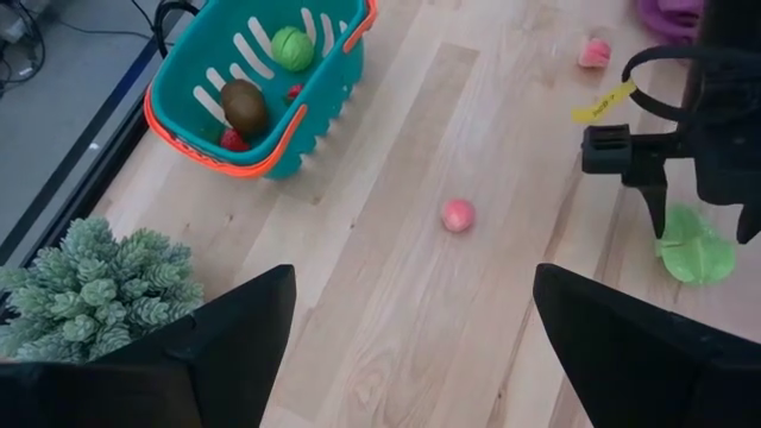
<question>Suppose the right side of the image were blacked out. Would the teal-blue orange-rimmed plastic tub at column 220, row 52 be hidden?</question>
<answer>no</answer>
<question>Were the small red ball at column 458, row 214 swapped with the green ball at column 291, row 42, would the small red ball at column 458, row 214 move toward the left side of the frame?</question>
<answer>yes</answer>
<question>Suppose the camera faces due south. Is the small red ball at column 458, row 214 on the east or west side of the green ball at column 291, row 42?</question>
<answer>west</answer>
